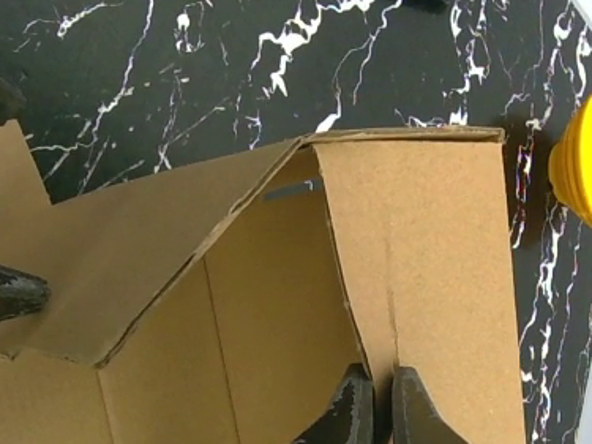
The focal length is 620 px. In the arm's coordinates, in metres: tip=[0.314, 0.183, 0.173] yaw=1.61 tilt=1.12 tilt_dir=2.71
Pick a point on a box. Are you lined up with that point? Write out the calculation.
Box: at (207, 367)
Going straight down, the gripper lands at: (128, 365)
Gap right in the image ≈ 0.038 m
Gap up in the image ≈ -0.002 m
Image right, in the arm's axes = (cos(yaw), sin(yaw)) = (cos(1.61), sin(1.61)) = (-0.039, 0.999)
Image up, in the arm's axes = (-sin(yaw), cos(yaw)) = (-0.999, -0.039)
Move = gap right * image right + gap up * image up = 0.038 * (-0.039, 0.999) + (-0.002) * (-0.999, -0.039) = (0.001, 0.038) m
Target = tip + move = (0.314, 0.183) + (0.001, 0.038) = (0.315, 0.221) m
Length of the move = sqrt(0.001^2 + 0.038^2) = 0.038 m
Lined up (within 0.02 m)? 0.038 >= 0.02, so no
